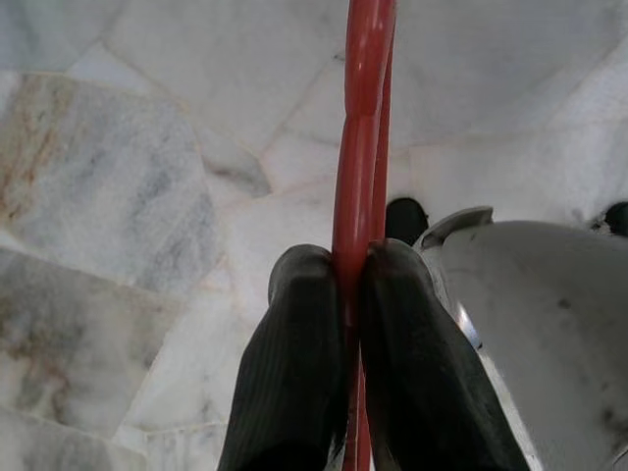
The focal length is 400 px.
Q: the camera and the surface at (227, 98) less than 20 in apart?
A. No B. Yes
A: A
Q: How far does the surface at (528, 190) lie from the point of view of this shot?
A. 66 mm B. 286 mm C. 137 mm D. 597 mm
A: D
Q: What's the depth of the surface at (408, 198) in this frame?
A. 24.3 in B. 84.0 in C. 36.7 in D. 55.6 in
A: A
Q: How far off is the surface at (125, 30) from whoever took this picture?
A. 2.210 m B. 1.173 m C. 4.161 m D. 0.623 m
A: D
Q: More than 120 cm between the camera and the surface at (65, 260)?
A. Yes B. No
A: B
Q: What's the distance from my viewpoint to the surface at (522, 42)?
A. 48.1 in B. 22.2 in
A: B
